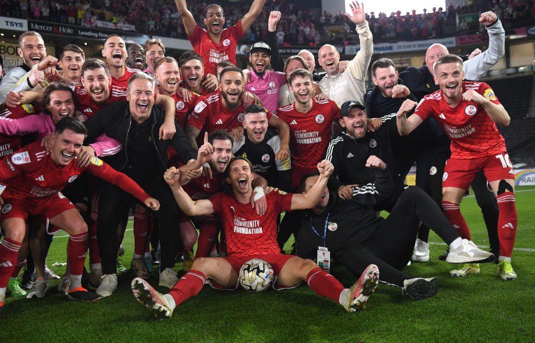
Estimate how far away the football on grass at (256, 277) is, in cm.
369.9
